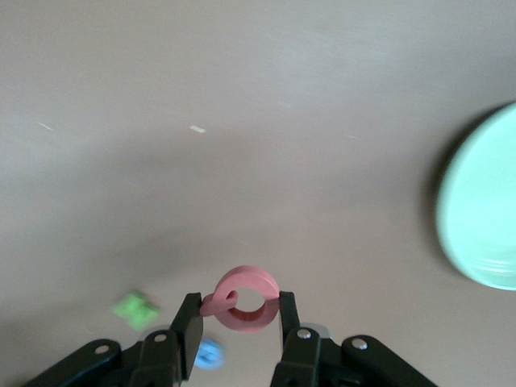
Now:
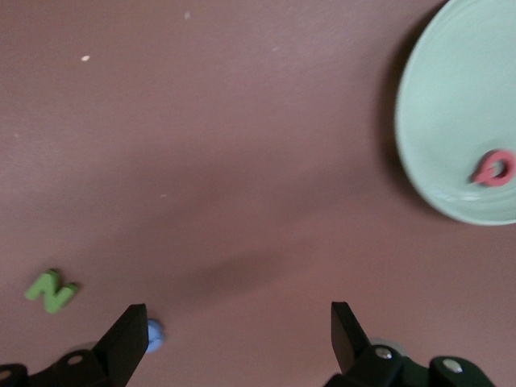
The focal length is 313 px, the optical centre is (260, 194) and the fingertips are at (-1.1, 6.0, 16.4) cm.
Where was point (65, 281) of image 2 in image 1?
[145, 302]
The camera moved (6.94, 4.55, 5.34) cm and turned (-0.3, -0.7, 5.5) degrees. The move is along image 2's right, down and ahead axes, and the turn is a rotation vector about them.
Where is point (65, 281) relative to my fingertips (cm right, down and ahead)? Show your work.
Match in image 1: (145, 302)
Lens distortion: small
Corrected for the turn = (145, 302) rotated by (0.3, 0.7, -5.5) degrees = (160, 310)
Parallax in x = 160 - 65 = 95 px
Pixels from centre = 160 - 260 = -100 px
Depth = (focal length · move right - pixels from centre · move ahead) / parallax = (313 · 6.94 - (-100) · 5.34) / 95 = (2172.22 - (-534)) / 95 = 2706.22 / 95 = 28.5 cm
Right of the camera ≈ -18.0 cm
Down from the camera ≈ 8.0 cm
From the fingertips = (right, down, depth) - fingertips = (-18.0, 8.0, 28.5) - (-1.1, 6.0, 16.4) = (-16.9, 2.0, 12.1) cm
Would closing now pinch that exact spot? no
